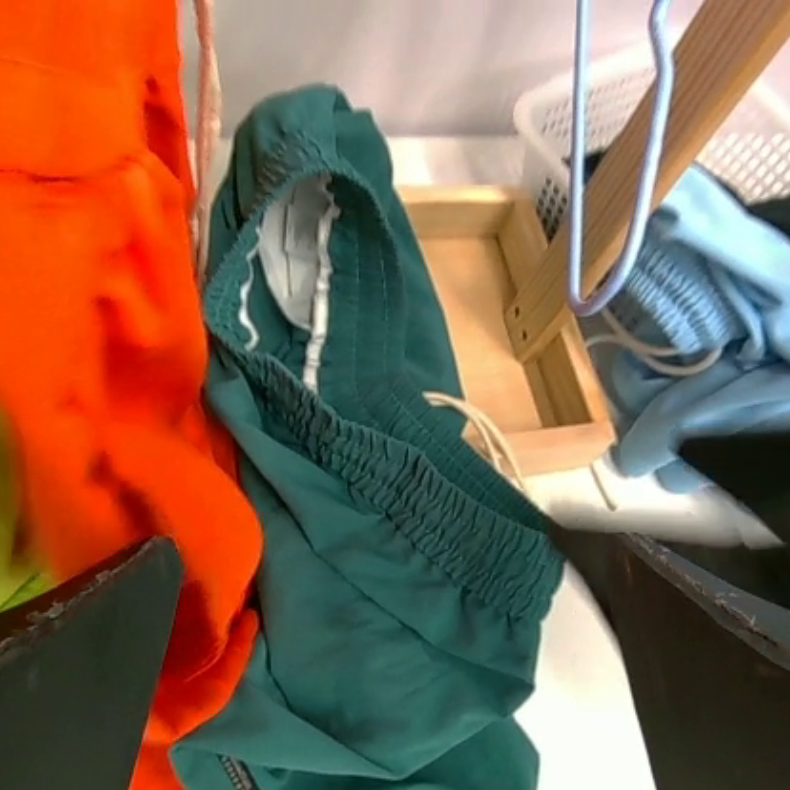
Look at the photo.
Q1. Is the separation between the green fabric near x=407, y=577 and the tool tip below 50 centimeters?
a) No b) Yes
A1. b) Yes

